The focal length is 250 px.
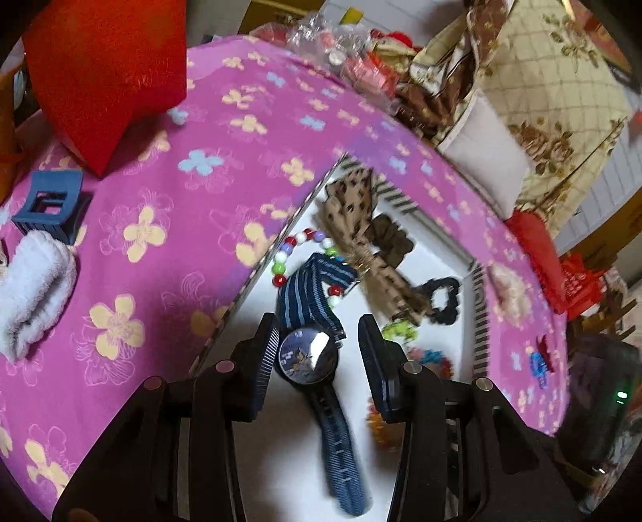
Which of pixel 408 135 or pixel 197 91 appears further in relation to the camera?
pixel 408 135

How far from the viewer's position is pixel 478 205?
0.518 m

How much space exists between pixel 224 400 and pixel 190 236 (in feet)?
0.429

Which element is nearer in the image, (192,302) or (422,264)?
(192,302)

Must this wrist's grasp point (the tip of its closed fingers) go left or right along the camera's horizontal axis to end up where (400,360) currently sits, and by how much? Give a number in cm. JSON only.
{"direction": "right", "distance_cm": 3.1}

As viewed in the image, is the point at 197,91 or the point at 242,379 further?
the point at 197,91

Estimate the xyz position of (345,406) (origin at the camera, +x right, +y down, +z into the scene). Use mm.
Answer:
(20, 100, 150)

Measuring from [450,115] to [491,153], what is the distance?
20.8 cm

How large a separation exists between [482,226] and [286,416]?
53.1 cm

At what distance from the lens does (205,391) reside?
0.066 meters

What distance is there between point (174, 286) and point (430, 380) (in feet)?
0.494

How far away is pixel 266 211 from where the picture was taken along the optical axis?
0.205m

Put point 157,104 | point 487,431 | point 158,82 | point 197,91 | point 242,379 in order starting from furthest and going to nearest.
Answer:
point 197,91
point 157,104
point 158,82
point 242,379
point 487,431

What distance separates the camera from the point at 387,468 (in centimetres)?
13.4

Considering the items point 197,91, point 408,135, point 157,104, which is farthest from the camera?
point 408,135

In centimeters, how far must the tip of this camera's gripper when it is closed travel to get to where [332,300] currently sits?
5.4

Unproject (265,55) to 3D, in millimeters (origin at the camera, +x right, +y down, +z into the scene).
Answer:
(-109, -434, 374)

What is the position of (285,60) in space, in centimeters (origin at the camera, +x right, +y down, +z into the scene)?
(-7.5, -47.6, 43.4)

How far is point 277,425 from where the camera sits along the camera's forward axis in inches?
4.96

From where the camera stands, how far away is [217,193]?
0.191 m

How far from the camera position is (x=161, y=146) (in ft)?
0.598

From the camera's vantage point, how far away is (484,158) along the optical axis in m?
0.667

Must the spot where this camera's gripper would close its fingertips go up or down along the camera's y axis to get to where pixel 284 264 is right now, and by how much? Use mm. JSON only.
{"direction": "up", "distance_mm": 33}

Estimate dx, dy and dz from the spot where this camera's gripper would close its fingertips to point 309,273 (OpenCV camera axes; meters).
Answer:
(-0.005, -0.027, 0.040)

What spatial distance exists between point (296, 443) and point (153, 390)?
0.102 m

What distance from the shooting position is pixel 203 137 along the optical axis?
215mm

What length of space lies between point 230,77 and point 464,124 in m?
0.795
